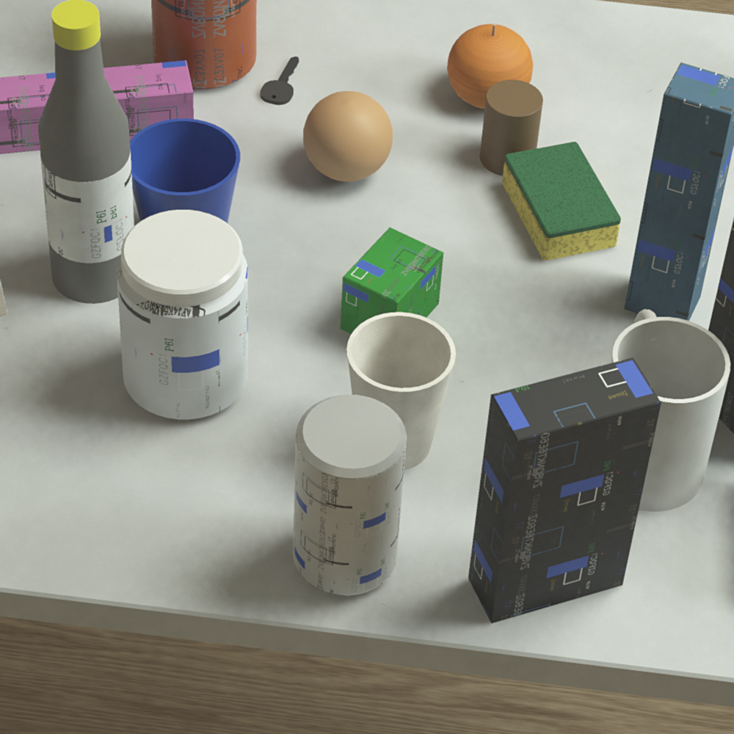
How wide is the ball from the gripper's point of view?
a: 0.66 meters b: 0.14 meters c: 0.07 meters d: 0.30 meters
Answer: c
Measured side to side, is the sponge near (561, 200) larger than 0.034 meters?
a: No b: Yes
Answer: b
